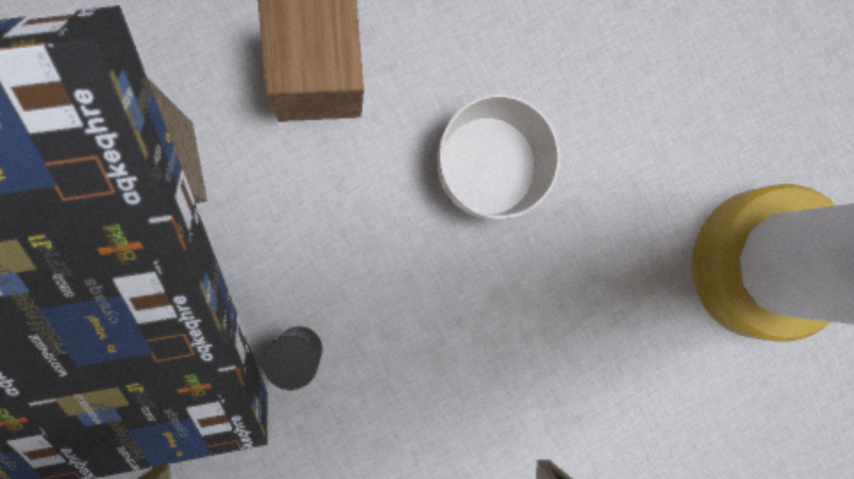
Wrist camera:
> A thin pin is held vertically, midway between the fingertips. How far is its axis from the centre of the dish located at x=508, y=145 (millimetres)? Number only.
137
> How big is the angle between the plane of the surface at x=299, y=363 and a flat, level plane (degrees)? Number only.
0
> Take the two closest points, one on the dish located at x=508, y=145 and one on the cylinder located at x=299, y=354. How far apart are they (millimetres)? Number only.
102
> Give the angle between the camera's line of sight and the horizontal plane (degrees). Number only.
81
